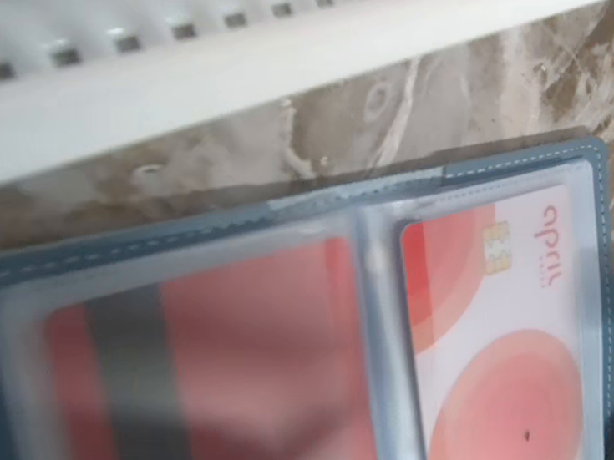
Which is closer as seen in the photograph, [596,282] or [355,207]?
[355,207]

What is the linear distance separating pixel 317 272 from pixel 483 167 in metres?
0.049

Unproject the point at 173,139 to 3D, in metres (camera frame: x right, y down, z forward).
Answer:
(-0.023, -0.015, 0.111)

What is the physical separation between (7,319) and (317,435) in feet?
0.195

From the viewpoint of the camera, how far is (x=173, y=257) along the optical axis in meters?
0.108

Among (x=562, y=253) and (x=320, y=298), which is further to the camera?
(x=562, y=253)

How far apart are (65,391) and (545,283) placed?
0.356ft

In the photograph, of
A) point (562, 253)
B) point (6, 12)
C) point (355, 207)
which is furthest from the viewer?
point (562, 253)

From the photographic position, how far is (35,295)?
102 mm

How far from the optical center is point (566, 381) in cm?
14.6

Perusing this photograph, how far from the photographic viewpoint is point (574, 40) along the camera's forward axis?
0.147 m

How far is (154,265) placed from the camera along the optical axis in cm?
10.7

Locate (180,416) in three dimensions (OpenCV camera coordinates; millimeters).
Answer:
(-22, 32, 111)

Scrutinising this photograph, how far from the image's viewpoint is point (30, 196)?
0.339ft

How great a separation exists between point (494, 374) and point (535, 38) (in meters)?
0.084

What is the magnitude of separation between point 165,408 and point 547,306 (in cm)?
9.5

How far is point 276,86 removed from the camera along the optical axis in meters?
0.074

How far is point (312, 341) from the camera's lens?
11.9 cm

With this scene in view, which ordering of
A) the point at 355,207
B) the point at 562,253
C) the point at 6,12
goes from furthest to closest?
the point at 562,253
the point at 355,207
the point at 6,12

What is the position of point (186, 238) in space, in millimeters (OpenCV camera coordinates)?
(-21, 2, 110)

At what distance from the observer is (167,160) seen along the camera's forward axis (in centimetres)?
11.1

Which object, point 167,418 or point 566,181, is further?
point 566,181
